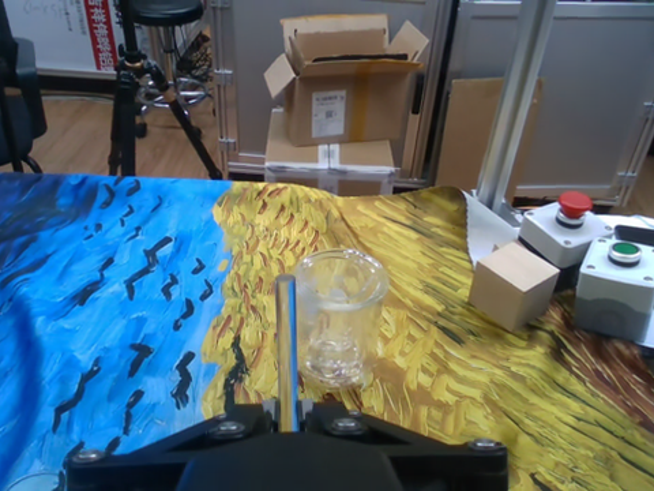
- Estimate how far the surface at (30, 126) lies from the surface at (213, 124) in the physical scene. Use m. Answer in JSON.
- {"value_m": 1.08}
- I want to know how far the surface at (384, 314) is from the surface at (350, 38). Use m. Answer in JSON.
- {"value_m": 1.39}
- Is the separation between the surface at (327, 180) and the camera under 1 metre? Answer in JSON.
- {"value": false}
